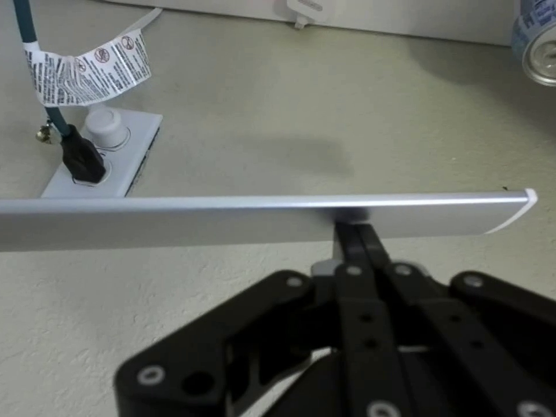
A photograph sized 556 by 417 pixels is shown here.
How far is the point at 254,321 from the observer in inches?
4.02

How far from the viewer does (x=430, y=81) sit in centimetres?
39.9

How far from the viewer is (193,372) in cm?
8.7

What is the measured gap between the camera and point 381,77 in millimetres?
406

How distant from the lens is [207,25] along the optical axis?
462mm

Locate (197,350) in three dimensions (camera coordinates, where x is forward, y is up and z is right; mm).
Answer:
(92, -31, -17)

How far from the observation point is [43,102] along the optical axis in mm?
293

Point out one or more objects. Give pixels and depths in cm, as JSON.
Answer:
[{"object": "silvery bar", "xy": [190, 222], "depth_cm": 16.6}]

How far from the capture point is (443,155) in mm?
355

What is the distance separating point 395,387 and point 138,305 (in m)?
0.27

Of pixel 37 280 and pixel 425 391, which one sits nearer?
pixel 425 391

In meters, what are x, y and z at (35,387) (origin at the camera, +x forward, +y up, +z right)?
(0.282, -0.120, -0.162)

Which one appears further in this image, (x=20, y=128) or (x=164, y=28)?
(x=164, y=28)

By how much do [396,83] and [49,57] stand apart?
28.9 cm

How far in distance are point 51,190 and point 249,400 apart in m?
0.32

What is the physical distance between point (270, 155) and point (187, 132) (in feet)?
0.27

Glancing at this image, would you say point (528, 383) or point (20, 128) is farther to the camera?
point (20, 128)

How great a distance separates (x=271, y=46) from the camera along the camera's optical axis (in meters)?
0.44
